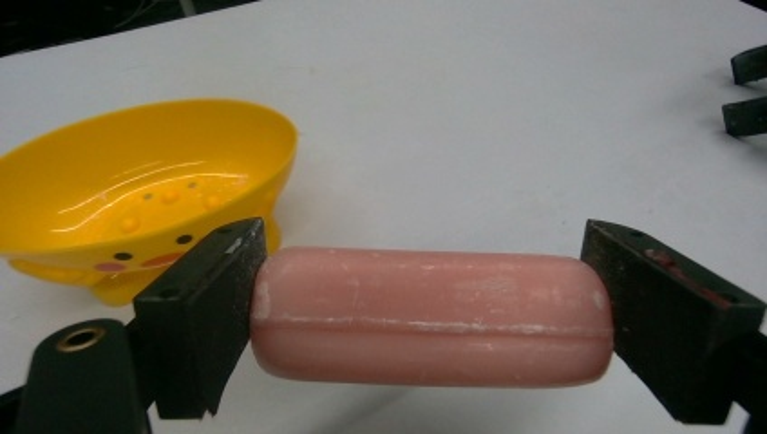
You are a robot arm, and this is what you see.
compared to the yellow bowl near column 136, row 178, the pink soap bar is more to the right in this shot.
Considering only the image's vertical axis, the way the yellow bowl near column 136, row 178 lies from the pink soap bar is up.
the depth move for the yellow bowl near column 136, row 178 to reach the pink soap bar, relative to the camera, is closer
